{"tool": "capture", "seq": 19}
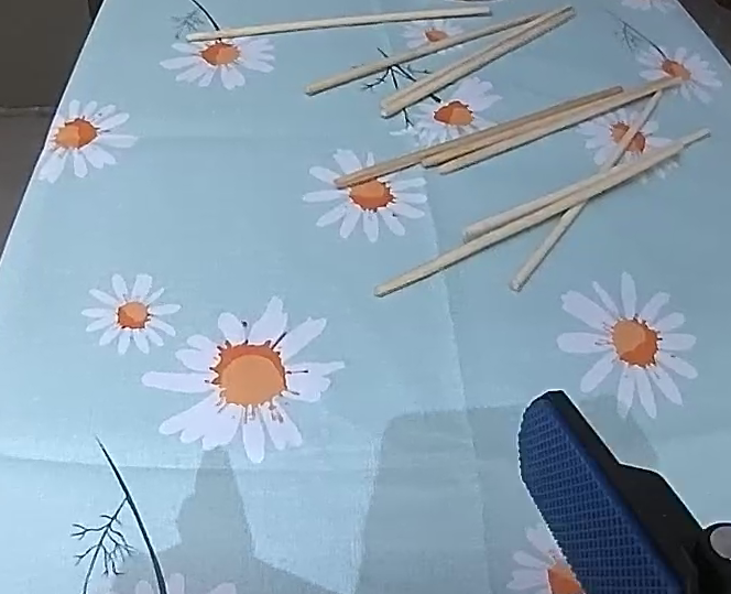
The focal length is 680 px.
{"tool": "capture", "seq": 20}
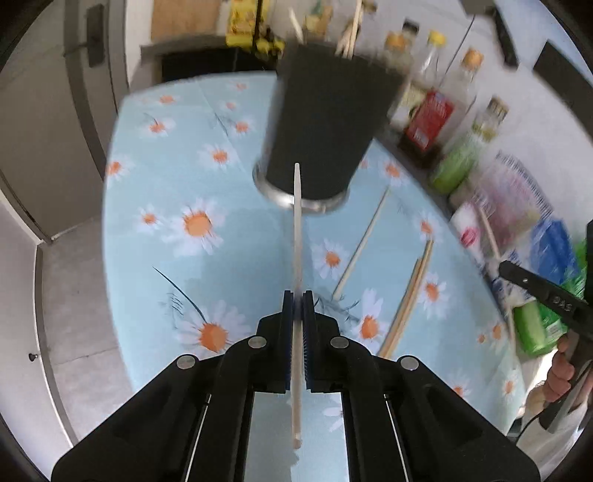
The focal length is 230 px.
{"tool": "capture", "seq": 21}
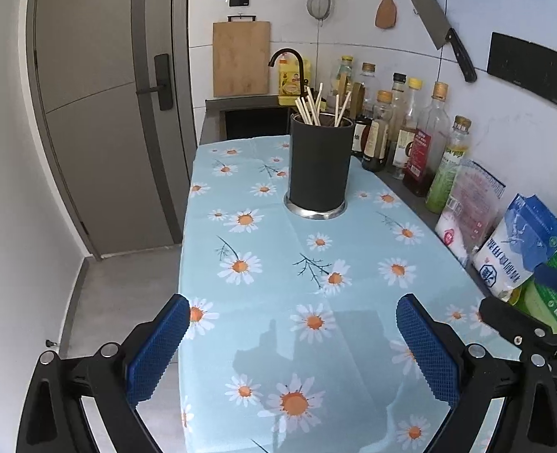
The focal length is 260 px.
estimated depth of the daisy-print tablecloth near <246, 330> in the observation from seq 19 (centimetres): 25
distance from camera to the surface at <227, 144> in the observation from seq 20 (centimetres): 27
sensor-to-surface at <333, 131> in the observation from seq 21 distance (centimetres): 35
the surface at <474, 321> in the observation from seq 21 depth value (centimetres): 27
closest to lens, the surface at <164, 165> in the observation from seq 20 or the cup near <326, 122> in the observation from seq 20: cup near <326, 122> in the observation from seq 20
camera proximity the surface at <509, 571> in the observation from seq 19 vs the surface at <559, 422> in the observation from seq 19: surface at <559, 422> in the observation from seq 19
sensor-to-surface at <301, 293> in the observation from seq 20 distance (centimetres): 13
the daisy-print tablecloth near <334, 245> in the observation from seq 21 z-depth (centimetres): 39
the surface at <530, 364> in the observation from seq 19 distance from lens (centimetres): 26
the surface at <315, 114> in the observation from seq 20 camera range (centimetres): 16
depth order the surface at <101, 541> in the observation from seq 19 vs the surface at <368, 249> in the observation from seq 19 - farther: surface at <368, 249> in the observation from seq 19
